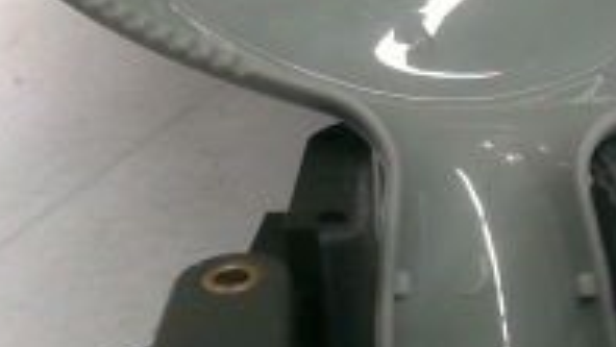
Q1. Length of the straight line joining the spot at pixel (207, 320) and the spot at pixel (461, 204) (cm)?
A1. 4.0 cm

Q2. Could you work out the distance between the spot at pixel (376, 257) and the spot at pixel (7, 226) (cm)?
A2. 12.2 cm

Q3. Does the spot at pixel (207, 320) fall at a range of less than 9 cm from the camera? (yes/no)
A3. yes

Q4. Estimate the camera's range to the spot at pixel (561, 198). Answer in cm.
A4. 9.2 cm

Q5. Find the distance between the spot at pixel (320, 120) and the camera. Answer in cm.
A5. 18.9 cm

